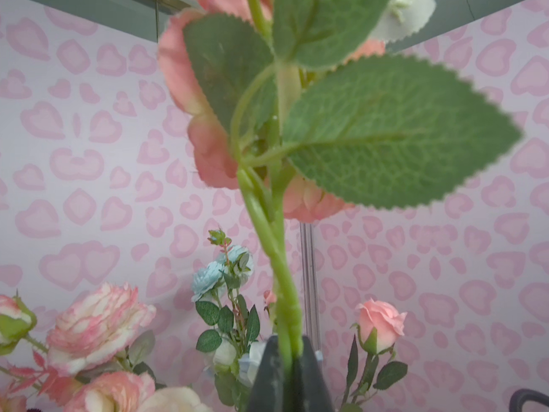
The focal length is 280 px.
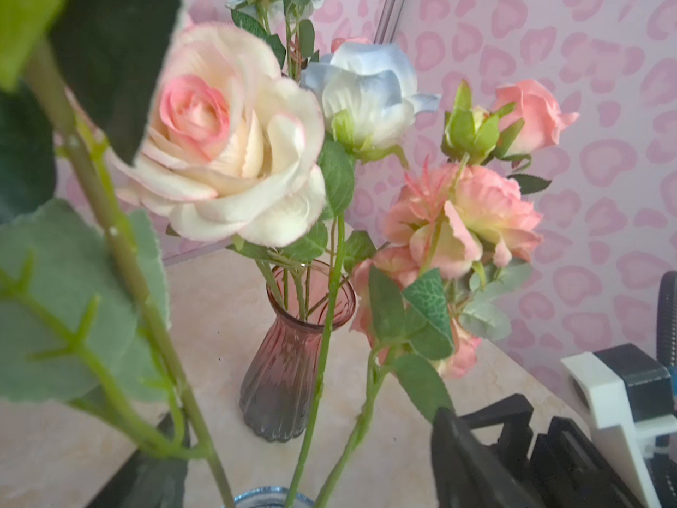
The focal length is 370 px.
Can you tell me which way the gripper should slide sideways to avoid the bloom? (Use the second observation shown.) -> Right.
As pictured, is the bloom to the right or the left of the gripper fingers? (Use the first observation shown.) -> Left.
